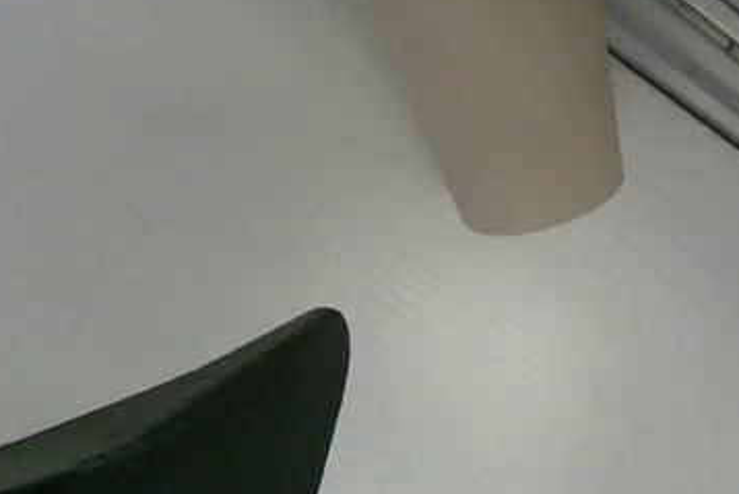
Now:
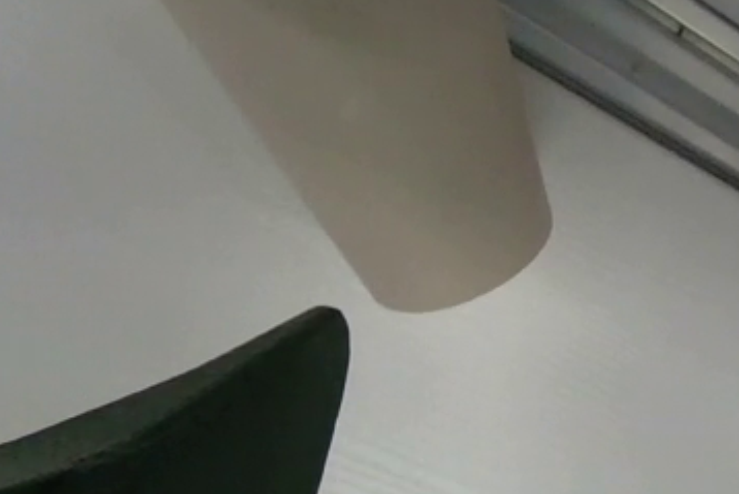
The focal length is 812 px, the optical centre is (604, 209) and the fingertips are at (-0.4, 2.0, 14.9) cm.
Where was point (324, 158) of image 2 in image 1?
[443, 94]
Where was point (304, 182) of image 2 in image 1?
[420, 111]
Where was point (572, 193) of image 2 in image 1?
[640, 159]
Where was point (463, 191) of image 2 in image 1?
[555, 132]
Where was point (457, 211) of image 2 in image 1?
[548, 149]
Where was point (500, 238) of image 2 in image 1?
[578, 181]
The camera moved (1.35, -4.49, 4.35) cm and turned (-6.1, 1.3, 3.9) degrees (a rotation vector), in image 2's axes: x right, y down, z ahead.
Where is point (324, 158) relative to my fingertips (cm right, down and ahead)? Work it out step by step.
In image 1: (443, 94)
Lens distortion: small
Corrected for the turn = (443, 94) rotated by (6.1, -1.3, -3.9) degrees = (410, 16)
Disparity in y = 16 − 158 = -142 px
Pixels from centre = 16 − 209 = -193 px
Depth = (focal length × move down − pixels from centre × move ahead) ÷ disparity = (812 × (-4.49) − (-193) × 4.35) ÷ (-142) = (-3645.88 − (-839.55)) ÷ (-142) = -2806.33 ÷ (-142) = 19.8 cm
Right of the camera = (x − centre x) × depth ÷ focal length = (324 − 604) × 19.8 ÷ 812 = -6.8 cm
Down from the camera = (y − centre y) × depth ÷ focal length = (158 − 209) × 19.8 ÷ 812 = -1.2 cm
Offset = (right, down, depth) − fingertips = (-6.8, -1.2, 19.8) − (-0.4, 2.0, 14.9) = (-6.4, -3.2, 4.9) cm
Between the fingers? no
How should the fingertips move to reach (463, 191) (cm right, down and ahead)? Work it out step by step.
In image 1: (555, 132)
Lens distortion: small
Corrected for the turn = (555, 132) rotated by (6.1, -1.3, -3.9) degrees = (527, 48)
Disparity in y = 48 − 191 = -143 px
Pixels from centre = 48 − 209 = -161 px
Depth = (focal length × move down − pixels from centre × move ahead) ÷ disparity = (812 × (-4.49) − (-161) × 4.35) ÷ (-143) = (-3645.88 − (-700.35)) ÷ (-143) = -2945.53 ÷ (-143) = 20.6 cm
Right of the camera = (x − centre x) × depth ÷ focal length = (463 − 604) × 20.6 ÷ 812 = -3.6 cm
Down from the camera = (y − centre y) × depth ÷ focal length = (191 − 209) × 20.6 ÷ 812 = -0.5 cm
Offset = (right, down, depth) − fingertips = (-3.6, -0.5, 20.6) − (-0.4, 2.0, 14.9) = (-3.2, -2.5, 5.7) cm
Between the fingers? no
